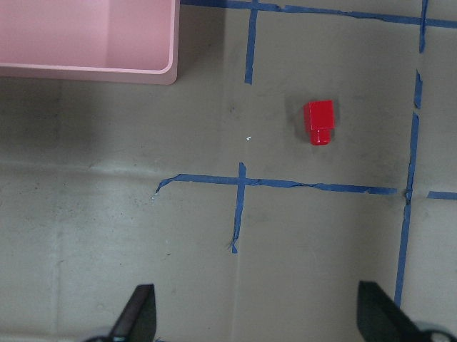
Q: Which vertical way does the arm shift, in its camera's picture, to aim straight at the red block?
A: up
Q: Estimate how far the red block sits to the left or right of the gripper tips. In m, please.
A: right: 0.102
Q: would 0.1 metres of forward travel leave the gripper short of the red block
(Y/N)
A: Y
